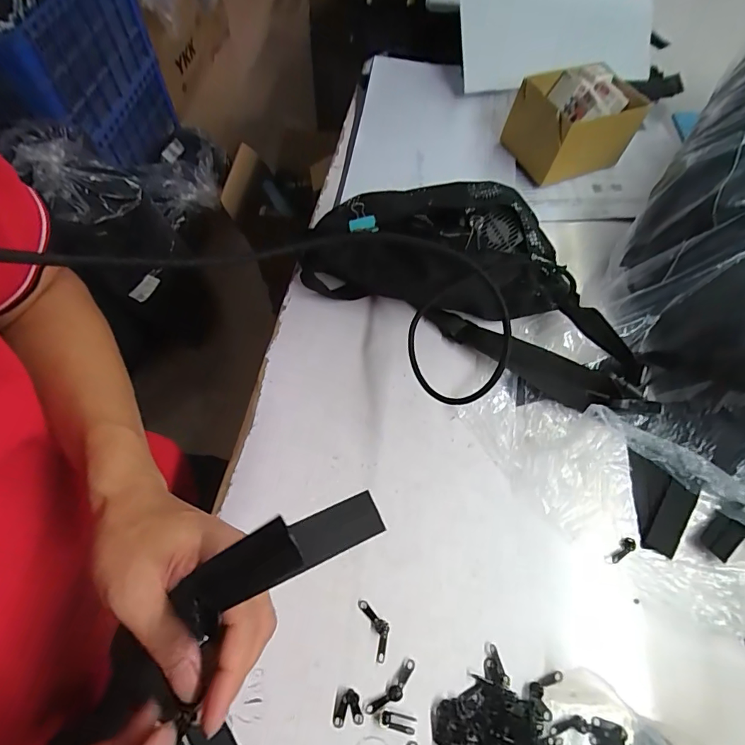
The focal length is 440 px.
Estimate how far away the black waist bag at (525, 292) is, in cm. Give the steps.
Endpoints: (308, 252), (659, 411)
Physical size ~ 38.9 cm
Size in the image = sqrt((659 - 308)**2 + (411 - 252)**2) = 385 px
Distance from the camera = focal length * physical size / size in the image = 440 * 38.9 / 385 = 44.5 cm
